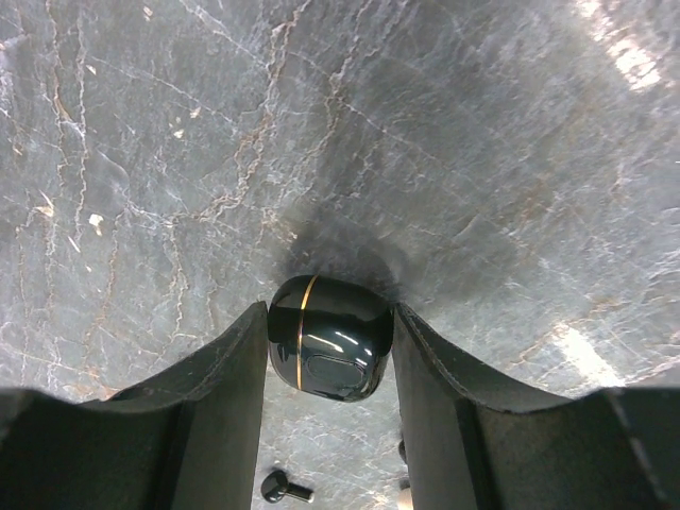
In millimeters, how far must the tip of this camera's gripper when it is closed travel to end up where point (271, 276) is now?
29

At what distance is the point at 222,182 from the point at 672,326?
0.150 metres

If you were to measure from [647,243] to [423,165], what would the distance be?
0.065 metres

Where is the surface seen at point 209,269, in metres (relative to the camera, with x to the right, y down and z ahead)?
(-0.052, 0.005, 0.167)

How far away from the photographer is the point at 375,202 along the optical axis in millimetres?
130

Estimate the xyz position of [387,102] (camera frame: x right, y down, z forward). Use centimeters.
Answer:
(1.3, -4.2, 11.2)

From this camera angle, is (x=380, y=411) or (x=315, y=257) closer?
(x=315, y=257)

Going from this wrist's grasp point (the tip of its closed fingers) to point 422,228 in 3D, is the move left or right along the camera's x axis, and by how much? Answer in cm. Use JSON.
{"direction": "right", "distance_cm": 2.8}

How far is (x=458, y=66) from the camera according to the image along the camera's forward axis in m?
0.102

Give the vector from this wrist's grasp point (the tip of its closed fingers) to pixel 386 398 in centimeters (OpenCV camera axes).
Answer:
(2.3, 4.2, 3.3)

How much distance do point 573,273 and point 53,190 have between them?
194 millimetres

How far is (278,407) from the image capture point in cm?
20.9

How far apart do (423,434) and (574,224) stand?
72 millimetres

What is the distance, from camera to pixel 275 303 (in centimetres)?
14.6

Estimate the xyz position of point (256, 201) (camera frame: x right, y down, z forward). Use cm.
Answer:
(-2.8, -1.9, 14.2)

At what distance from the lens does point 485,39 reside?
0.320 ft

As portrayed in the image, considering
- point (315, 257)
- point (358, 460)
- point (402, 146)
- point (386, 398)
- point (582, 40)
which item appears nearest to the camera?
point (582, 40)

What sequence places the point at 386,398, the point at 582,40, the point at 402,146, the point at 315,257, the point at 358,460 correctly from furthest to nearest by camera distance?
the point at 358,460
the point at 386,398
the point at 315,257
the point at 402,146
the point at 582,40

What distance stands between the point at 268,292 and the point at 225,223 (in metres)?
0.033

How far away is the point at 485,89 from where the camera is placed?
0.340 feet

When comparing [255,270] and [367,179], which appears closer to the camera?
[367,179]

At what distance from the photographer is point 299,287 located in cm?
14.4

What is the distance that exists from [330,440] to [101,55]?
7.55 inches

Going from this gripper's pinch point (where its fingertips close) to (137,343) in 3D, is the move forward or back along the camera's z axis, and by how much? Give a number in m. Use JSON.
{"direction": "forward", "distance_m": 0.063}

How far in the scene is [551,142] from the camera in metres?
0.106

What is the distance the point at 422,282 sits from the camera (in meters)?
0.142
